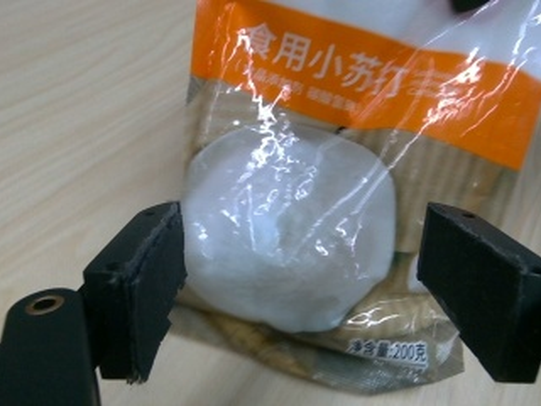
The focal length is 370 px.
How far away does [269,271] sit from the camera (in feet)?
0.452

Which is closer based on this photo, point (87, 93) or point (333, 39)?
point (333, 39)

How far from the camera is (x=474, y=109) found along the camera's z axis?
145mm

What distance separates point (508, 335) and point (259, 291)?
0.281 feet

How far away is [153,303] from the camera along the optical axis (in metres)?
0.077

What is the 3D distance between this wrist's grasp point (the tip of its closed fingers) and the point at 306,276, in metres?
0.032

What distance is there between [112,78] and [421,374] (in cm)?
26.1

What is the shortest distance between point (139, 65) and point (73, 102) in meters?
0.058

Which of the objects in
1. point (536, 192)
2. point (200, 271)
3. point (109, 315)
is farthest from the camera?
point (536, 192)

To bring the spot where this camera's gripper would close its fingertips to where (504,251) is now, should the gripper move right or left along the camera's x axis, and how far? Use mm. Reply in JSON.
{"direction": "right", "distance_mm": 39}

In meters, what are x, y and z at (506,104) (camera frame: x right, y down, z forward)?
(0.094, -0.039, 0.145)

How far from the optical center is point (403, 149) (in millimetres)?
147

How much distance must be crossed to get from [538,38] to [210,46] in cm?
12.8

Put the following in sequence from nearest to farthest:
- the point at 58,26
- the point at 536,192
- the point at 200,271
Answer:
the point at 200,271, the point at 536,192, the point at 58,26

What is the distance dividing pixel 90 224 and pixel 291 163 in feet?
0.371

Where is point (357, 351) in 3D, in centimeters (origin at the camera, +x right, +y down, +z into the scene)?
(3.5, 6.0, 14.9)

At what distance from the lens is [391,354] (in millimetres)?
150

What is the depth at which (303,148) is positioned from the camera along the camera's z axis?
0.479 ft

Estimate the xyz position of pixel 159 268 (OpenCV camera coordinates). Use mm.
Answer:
(-24, 14, 80)

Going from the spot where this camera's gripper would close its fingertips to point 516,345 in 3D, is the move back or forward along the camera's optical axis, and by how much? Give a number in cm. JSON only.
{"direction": "back", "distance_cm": 4.2}

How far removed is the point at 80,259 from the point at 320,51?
145 millimetres

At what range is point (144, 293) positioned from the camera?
0.236 ft

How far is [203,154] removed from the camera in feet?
0.481

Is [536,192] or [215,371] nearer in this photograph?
[215,371]

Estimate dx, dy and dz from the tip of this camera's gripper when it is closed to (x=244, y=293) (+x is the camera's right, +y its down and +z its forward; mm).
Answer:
(-20, 27, 28)

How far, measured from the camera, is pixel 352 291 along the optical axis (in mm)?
142
